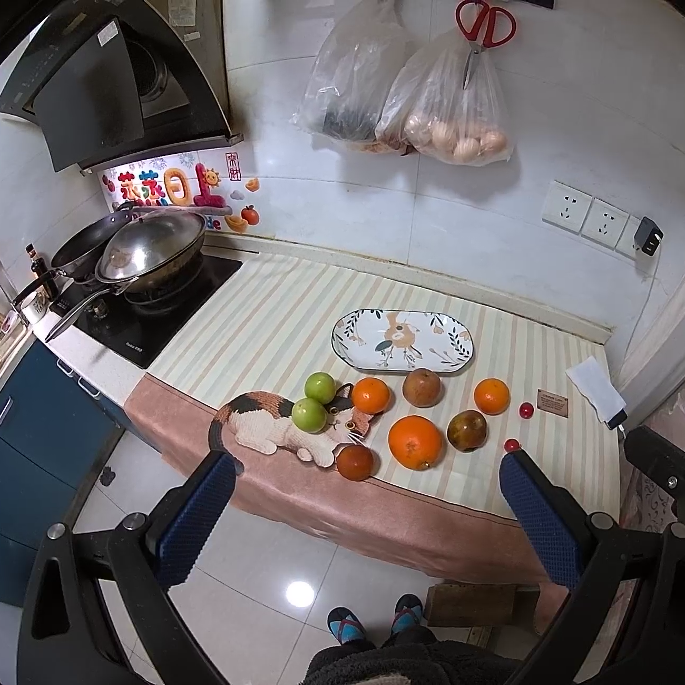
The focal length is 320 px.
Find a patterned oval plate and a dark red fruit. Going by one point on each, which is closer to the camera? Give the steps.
Patterned oval plate: at (402, 341), depth ≈ 64.5 cm
Dark red fruit: at (356, 462), depth ≈ 44.5 cm
Depths: 44.5 < 64.5
Answer: dark red fruit
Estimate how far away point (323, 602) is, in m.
0.912
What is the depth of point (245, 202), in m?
0.756
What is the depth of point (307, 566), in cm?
99.5
